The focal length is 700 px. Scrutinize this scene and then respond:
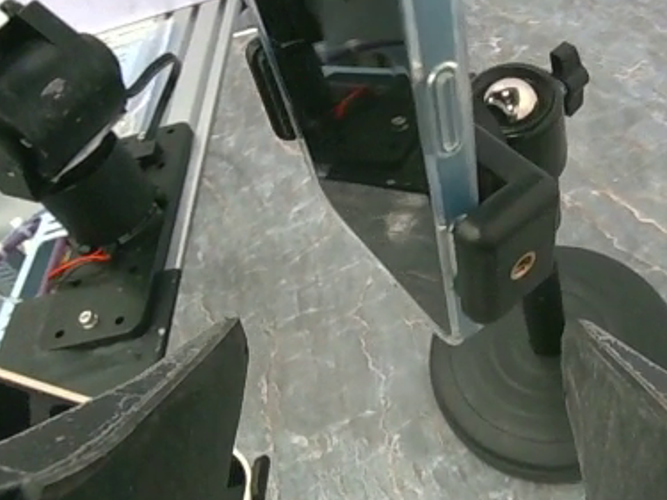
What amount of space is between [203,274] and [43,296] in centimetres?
11.4

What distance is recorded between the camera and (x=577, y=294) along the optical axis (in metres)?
0.323

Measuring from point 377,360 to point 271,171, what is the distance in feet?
0.608

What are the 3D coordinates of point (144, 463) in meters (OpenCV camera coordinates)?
(-0.024, 0.028, 0.094)

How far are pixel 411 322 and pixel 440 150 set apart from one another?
0.250m

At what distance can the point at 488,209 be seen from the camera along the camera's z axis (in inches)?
5.39

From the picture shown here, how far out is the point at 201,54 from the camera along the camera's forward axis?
64.0 cm

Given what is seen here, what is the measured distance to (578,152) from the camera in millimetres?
402

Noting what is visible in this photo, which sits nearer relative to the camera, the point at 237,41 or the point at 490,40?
the point at 490,40

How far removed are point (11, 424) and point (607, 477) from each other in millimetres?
187

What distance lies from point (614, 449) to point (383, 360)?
0.826 ft

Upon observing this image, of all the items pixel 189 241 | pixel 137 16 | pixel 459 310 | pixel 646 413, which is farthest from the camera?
pixel 137 16

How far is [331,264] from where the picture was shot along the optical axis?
0.413 meters

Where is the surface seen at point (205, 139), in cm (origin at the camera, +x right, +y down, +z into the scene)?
(-9.6, -8.4, 54.3)

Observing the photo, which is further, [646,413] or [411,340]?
[411,340]

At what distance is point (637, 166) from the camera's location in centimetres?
37.9

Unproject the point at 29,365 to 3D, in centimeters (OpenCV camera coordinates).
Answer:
(-18.0, 6.9, 43.7)

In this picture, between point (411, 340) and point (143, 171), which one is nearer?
point (411, 340)

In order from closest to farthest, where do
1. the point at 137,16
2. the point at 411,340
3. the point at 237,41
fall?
the point at 411,340
the point at 237,41
the point at 137,16

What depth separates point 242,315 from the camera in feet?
1.349

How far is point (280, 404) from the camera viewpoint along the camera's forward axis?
361 millimetres

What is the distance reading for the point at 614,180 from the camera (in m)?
0.378

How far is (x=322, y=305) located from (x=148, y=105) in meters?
0.294
